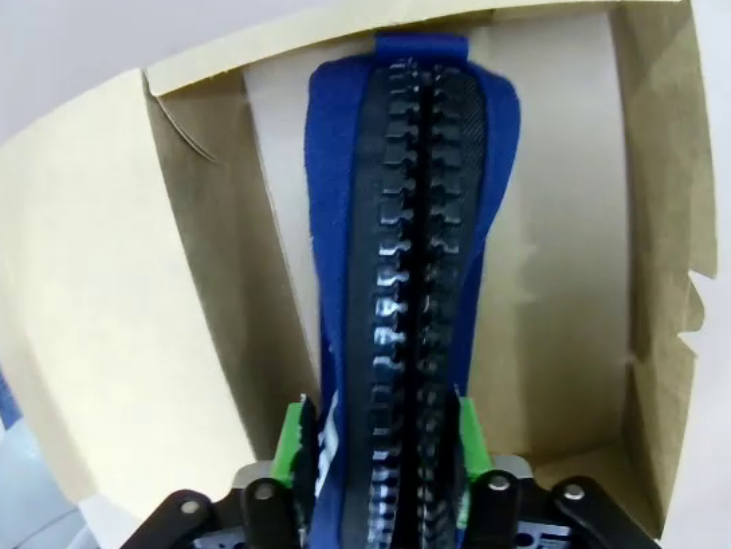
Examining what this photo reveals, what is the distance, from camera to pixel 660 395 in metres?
0.195

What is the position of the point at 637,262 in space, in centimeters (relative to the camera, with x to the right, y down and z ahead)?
(13.8, -0.6, 22.1)

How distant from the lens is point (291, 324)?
25.6cm

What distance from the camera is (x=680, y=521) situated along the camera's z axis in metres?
0.276

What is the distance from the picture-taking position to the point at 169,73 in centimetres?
14.6

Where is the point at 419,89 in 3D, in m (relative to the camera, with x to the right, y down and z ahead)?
(0.015, -0.051, 0.127)

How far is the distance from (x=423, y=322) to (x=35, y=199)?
18.7cm

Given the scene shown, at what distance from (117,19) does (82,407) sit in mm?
220

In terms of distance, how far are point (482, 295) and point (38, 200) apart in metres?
0.225

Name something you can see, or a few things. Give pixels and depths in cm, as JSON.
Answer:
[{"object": "pouch", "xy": [413, 220], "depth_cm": 12.9}, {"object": "box", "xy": [91, 287], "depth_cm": 19.3}]

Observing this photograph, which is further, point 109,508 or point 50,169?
point 109,508

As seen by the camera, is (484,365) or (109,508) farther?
(109,508)

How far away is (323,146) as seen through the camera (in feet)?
0.453

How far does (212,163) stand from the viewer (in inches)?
7.69

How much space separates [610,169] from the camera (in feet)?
0.703

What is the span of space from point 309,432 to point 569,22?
0.207 m

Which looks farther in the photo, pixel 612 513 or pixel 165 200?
pixel 165 200

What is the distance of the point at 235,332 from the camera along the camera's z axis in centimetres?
19.7
